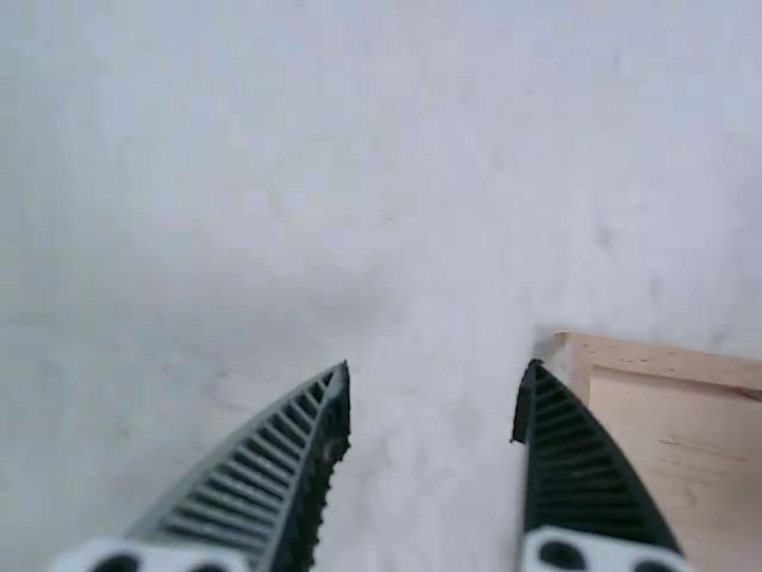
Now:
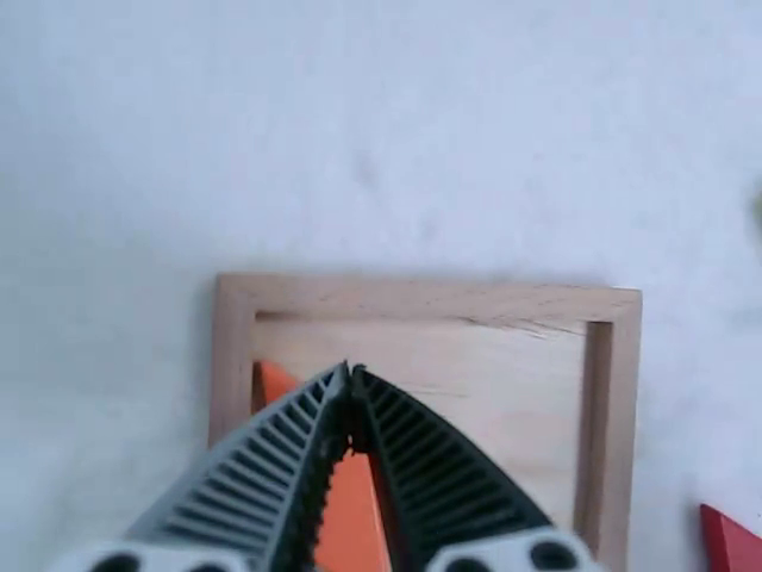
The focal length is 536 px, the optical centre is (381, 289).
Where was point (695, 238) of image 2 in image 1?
out of view
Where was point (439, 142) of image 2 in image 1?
[656, 215]
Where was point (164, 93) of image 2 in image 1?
[456, 168]
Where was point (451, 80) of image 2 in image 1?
[664, 170]
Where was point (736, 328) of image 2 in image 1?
out of view
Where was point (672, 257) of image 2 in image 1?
out of view
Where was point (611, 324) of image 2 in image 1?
out of view
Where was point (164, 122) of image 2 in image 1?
[455, 187]
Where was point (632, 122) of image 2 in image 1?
out of view
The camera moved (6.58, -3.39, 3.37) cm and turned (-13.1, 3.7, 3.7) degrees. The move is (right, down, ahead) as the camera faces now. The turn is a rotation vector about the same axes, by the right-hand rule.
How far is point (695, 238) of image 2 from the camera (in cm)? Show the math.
In image 1: out of view, so can't triangulate
Depth by eye: about 16.9 cm
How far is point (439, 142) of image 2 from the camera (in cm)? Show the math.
In image 1: (656, 215)
Lens distortion: small
Without the rotation = (656, 215) rotated by (13.1, -3.7, -3.7) degrees = (620, 71)
Parallax in x = 620 - 439 = 181 px
Pixels from centre = 620 - 381 = 239 px
Depth = (focal length * move right - pixels from centre * move ahead) / parallax = (536 * 6.58 - 239 * 3.37) / 181 = (3526.88 - 805.43) / 181 = 2721.45 / 181 = 15.0 cm
